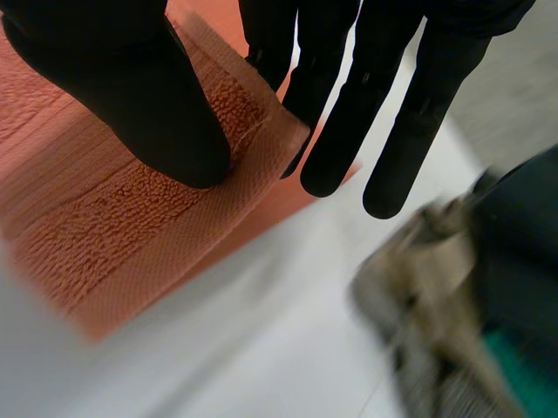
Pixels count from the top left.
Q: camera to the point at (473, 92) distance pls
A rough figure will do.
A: ~21 inches
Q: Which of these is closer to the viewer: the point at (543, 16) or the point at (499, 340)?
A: the point at (499, 340)
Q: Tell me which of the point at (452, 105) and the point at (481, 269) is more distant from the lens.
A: the point at (452, 105)
